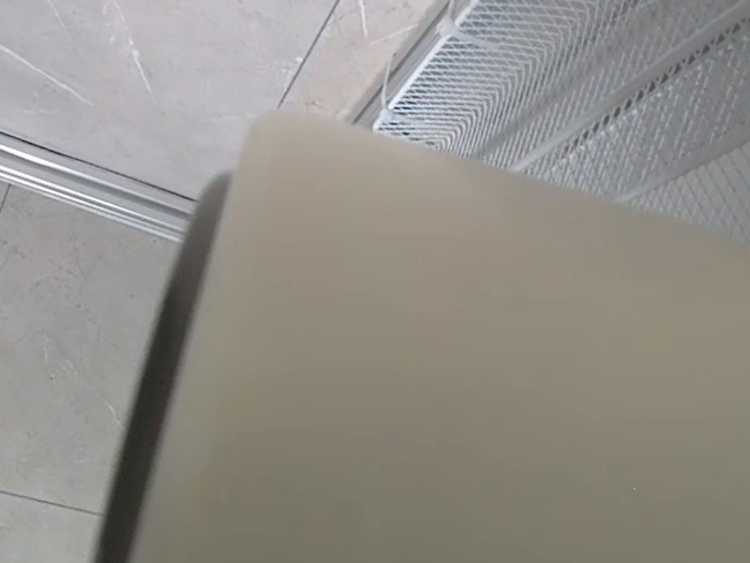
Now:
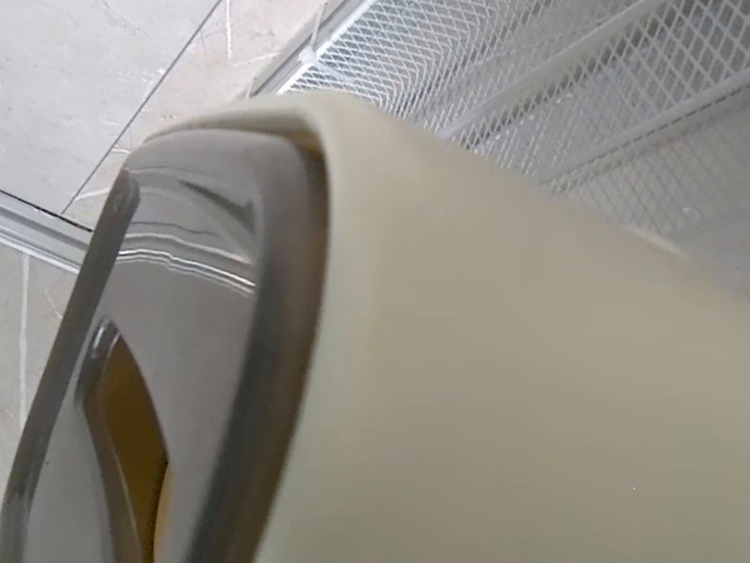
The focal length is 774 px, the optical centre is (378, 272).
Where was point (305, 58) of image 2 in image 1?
[444, 28]
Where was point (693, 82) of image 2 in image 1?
out of view
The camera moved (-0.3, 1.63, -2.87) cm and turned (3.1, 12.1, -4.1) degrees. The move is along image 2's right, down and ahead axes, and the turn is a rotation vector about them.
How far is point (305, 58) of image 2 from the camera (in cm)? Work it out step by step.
Same point in image 1: (444, 28)
Lens distortion: small, but non-square pixels can throw off triangulation
Estimated depth ≈ 43.1 cm
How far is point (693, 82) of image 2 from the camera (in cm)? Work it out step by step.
Same point in image 1: out of view, so can't triangulate
Estimated depth ≈ 25.9 cm
